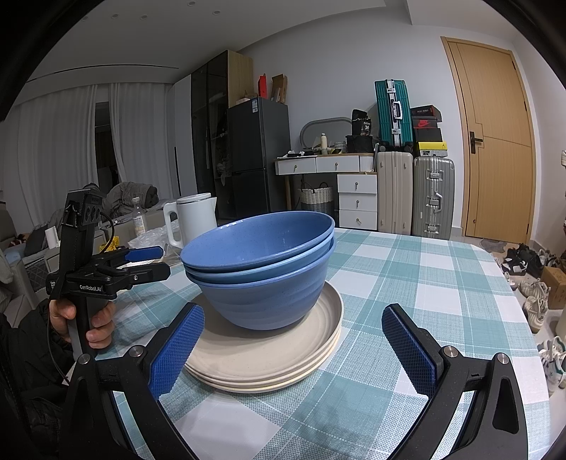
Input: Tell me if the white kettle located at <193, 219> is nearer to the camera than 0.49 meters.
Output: no
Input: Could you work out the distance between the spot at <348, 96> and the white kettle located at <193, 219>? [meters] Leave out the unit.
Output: 2.32
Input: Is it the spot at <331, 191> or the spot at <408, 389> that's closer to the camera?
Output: spot at <408, 389>
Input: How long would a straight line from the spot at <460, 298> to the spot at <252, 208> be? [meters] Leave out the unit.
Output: 2.50
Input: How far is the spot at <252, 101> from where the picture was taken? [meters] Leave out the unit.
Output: 2.08
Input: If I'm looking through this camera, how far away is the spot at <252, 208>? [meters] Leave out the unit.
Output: 2.60
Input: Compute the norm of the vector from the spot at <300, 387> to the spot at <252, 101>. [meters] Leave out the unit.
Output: 2.65
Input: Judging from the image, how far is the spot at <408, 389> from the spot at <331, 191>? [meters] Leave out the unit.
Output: 2.21
